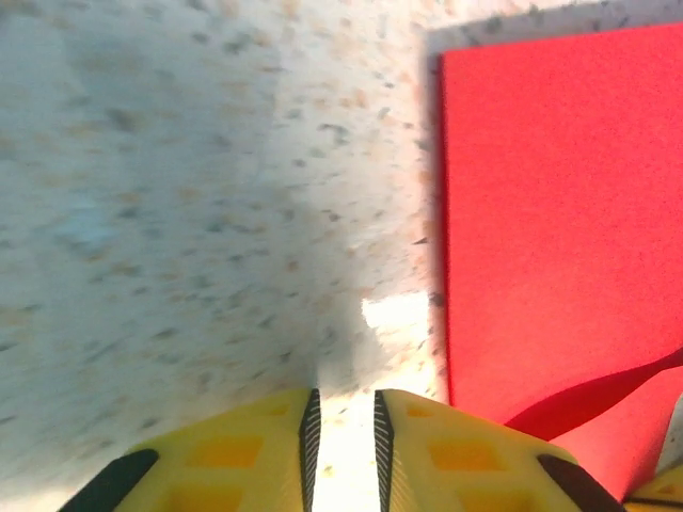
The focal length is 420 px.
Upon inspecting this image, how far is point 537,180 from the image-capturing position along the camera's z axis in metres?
0.10

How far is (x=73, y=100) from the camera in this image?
2.43 inches

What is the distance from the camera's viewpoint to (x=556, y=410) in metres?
0.13

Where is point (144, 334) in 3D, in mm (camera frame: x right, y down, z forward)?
(-37, 15, 78)

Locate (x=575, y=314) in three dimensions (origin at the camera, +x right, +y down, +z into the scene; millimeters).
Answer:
(65, 16, 115)

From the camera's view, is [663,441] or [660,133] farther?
[663,441]

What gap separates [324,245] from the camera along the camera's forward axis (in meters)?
0.08

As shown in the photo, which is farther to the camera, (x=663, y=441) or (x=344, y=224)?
(x=663, y=441)

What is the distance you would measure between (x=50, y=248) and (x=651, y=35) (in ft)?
0.42

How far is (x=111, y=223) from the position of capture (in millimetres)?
69

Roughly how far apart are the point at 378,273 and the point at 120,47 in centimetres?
6.1

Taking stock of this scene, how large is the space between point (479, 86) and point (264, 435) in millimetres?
76

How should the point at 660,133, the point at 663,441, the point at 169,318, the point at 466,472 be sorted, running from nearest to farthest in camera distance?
1. the point at 466,472
2. the point at 169,318
3. the point at 660,133
4. the point at 663,441

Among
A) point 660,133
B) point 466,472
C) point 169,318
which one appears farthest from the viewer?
point 660,133

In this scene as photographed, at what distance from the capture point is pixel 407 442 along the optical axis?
0.215ft

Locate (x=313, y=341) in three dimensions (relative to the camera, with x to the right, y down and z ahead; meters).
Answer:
(-0.006, 0.019, 0.091)

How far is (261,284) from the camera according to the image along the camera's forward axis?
82mm

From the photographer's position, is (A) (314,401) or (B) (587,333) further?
(B) (587,333)

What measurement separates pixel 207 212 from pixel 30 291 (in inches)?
1.25

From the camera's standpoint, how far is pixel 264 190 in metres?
0.08

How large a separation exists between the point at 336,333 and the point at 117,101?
0.06 metres

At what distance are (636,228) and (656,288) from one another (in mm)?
26

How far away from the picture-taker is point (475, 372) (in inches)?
4.29
